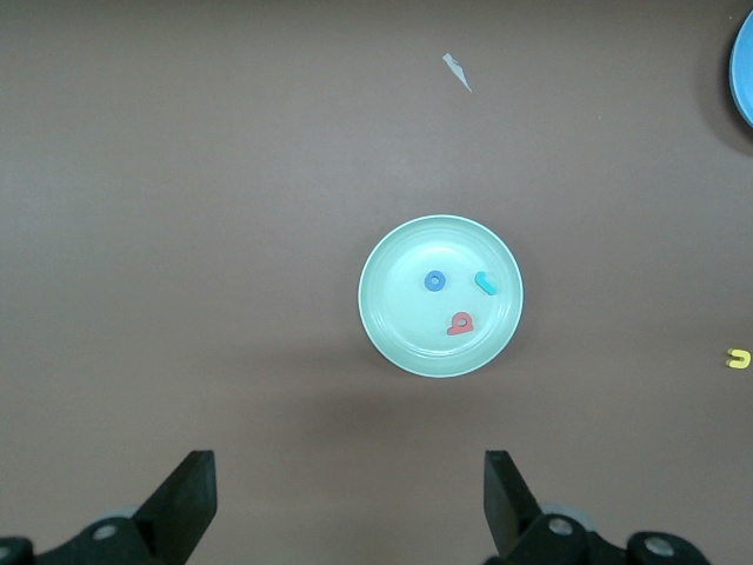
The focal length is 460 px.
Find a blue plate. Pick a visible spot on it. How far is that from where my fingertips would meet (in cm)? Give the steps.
Where the fingertips would meet: pixel (351, 460), depth ≈ 16.4 cm
Blue plate: pixel (440, 288), depth ≈ 56.6 cm
Ahead = object depth - fingertip depth = 56.6 - 16.4 = 40.2 cm
Right of the fingertips ≈ 8.5 cm
Down from the fingertips ≈ -6.1 cm
Total distance = √(ahead² + right² + down²) = √(40.2² + 8.5² + (-6.1)²) = 41.5 cm
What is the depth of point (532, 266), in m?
0.569
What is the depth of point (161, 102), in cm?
56.1
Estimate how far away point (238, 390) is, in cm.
59.2
